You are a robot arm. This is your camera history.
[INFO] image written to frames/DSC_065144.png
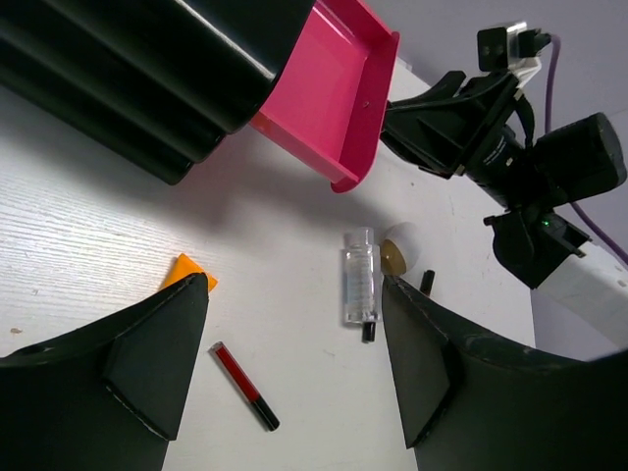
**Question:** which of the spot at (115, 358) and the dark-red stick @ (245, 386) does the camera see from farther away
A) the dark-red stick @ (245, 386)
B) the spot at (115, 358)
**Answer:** A) the dark-red stick @ (245, 386)

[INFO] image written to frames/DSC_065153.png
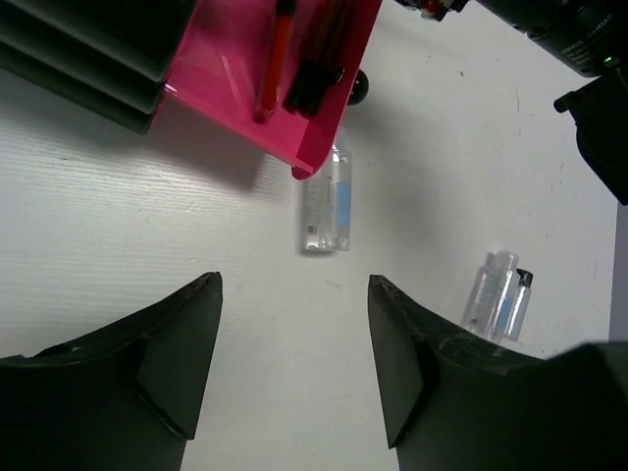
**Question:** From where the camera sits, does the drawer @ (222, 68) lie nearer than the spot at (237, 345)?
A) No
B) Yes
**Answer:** B) Yes

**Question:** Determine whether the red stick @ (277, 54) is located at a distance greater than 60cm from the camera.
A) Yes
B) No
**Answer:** B) No

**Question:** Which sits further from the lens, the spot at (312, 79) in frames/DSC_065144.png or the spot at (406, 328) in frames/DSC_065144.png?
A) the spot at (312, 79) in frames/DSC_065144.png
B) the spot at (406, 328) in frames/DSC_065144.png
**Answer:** A) the spot at (312, 79) in frames/DSC_065144.png

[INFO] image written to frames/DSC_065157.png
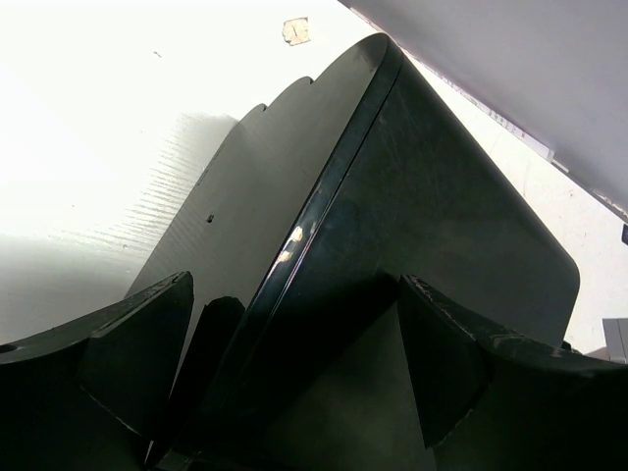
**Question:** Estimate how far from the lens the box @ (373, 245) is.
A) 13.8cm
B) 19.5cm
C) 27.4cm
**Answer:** A) 13.8cm

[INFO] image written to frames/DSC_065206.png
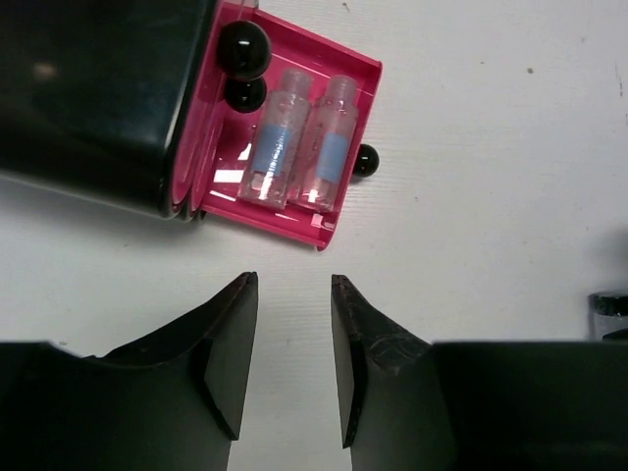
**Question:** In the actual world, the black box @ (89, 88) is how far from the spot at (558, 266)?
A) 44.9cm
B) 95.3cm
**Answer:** A) 44.9cm

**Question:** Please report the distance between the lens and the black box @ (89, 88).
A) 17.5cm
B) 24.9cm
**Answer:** A) 17.5cm

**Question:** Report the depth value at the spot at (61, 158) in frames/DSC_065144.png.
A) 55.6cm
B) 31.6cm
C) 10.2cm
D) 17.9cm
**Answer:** B) 31.6cm

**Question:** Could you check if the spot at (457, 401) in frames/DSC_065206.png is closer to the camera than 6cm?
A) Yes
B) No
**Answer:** A) Yes

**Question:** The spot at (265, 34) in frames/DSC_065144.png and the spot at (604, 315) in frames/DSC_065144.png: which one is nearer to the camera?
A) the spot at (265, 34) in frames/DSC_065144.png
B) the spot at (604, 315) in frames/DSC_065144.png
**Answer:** A) the spot at (265, 34) in frames/DSC_065144.png

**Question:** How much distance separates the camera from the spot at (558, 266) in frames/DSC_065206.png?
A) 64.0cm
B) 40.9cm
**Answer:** B) 40.9cm

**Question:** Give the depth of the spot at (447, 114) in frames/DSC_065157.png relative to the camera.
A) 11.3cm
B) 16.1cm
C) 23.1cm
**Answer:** B) 16.1cm

